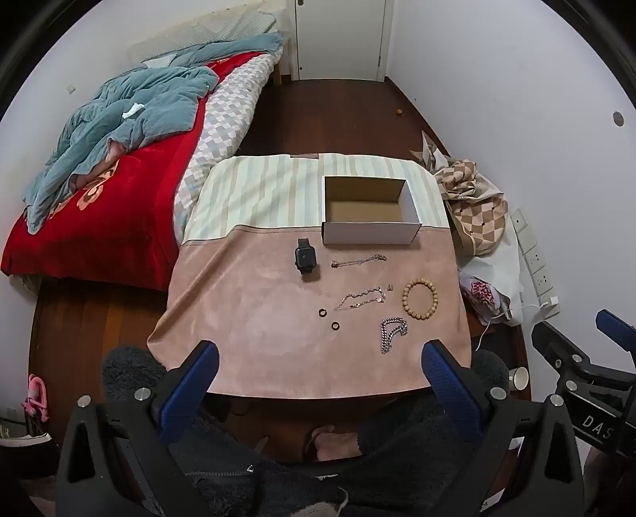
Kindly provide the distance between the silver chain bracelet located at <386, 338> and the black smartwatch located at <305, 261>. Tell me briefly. 18.7 centimeters or so.
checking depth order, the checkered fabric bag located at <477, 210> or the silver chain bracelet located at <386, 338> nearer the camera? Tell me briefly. The silver chain bracelet is in front.
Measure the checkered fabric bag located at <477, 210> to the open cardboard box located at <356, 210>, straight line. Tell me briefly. Roughly 63.0 centimeters in a straight line.
